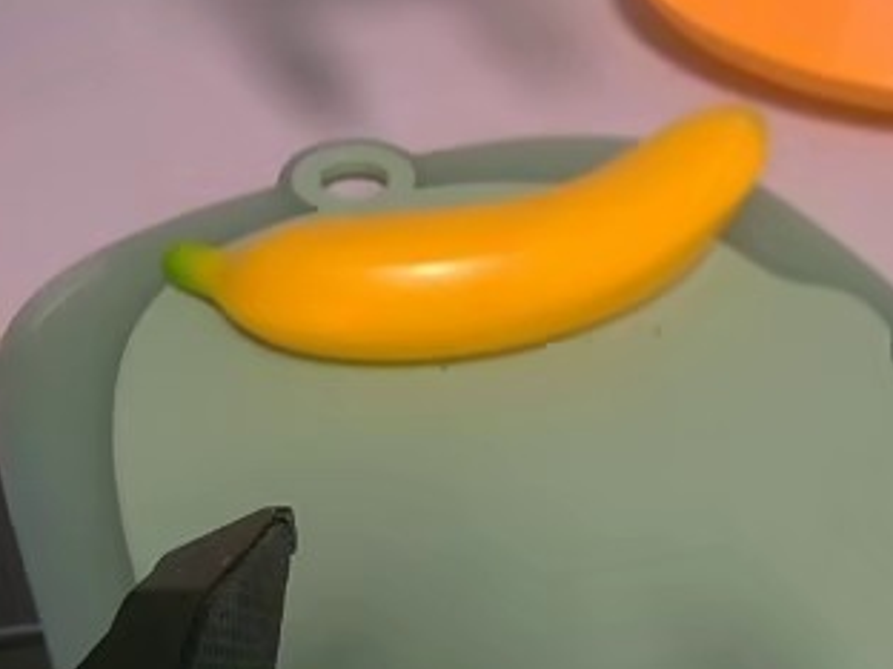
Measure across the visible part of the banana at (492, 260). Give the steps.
Physical size ~ 13.6 cm
Edges: (239, 325), (746, 195)
Apparent size = sqrt((746 - 239)**2 + (325 - 195)**2) = 523 px
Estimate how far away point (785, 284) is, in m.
0.29
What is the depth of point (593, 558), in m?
0.23
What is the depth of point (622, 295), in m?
0.28
